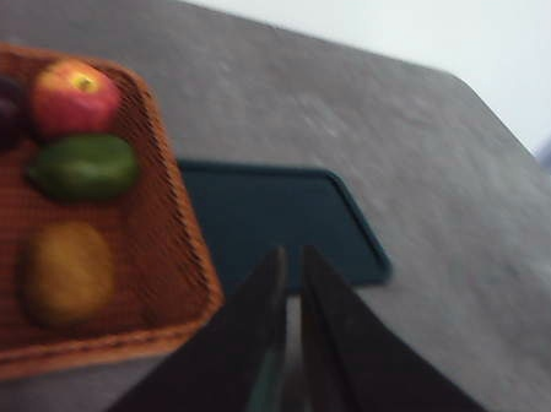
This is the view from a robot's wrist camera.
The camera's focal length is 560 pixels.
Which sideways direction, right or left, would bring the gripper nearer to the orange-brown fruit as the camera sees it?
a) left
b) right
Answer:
a) left
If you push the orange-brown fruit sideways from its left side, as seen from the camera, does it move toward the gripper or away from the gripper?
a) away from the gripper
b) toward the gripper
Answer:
b) toward the gripper
